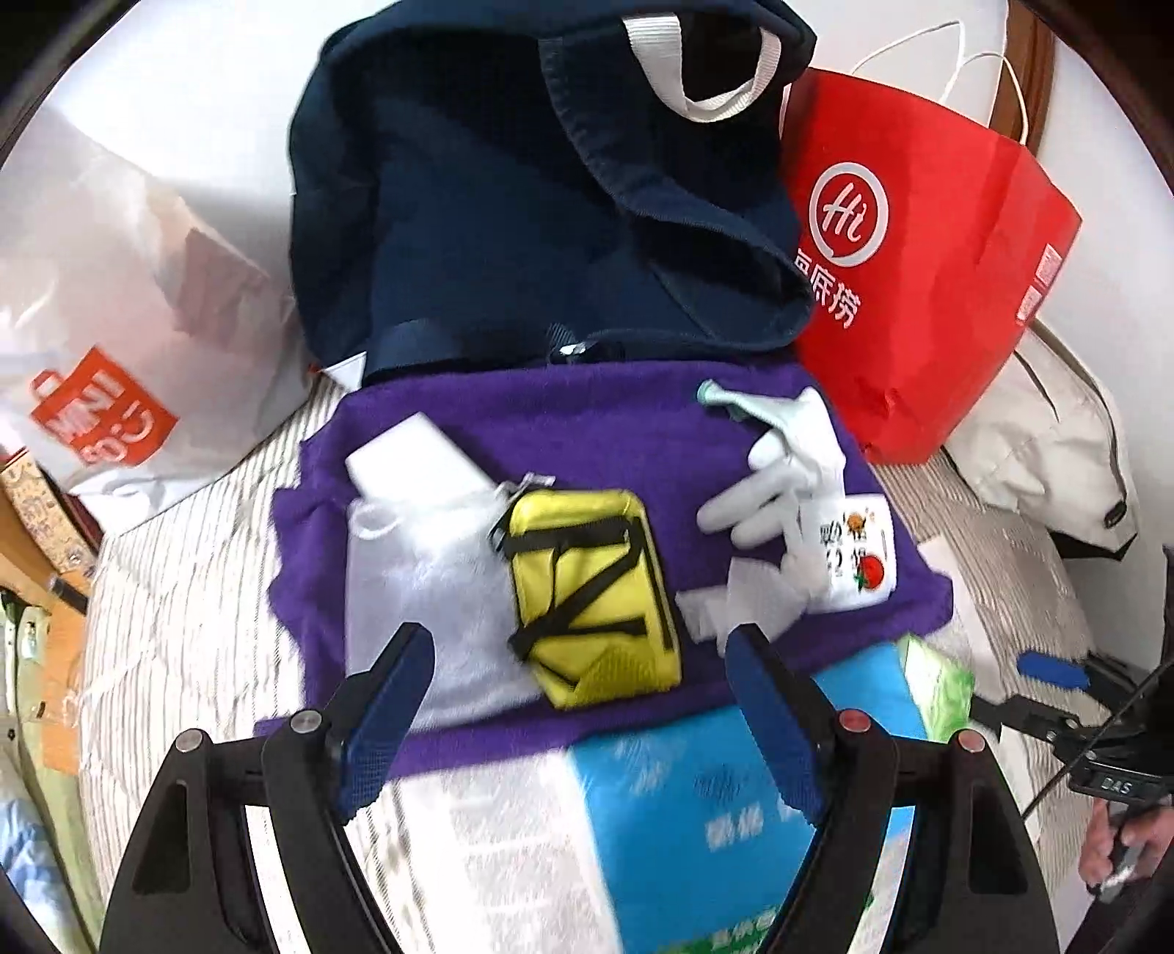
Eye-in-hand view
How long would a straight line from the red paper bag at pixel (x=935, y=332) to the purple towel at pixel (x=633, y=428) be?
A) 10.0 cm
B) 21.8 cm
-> B
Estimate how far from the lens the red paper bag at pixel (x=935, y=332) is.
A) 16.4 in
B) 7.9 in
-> B
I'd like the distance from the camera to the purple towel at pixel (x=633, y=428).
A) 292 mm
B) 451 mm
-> A
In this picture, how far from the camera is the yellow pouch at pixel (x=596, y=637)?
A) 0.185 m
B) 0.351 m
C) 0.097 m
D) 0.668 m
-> A
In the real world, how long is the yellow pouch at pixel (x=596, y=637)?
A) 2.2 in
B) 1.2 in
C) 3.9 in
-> C
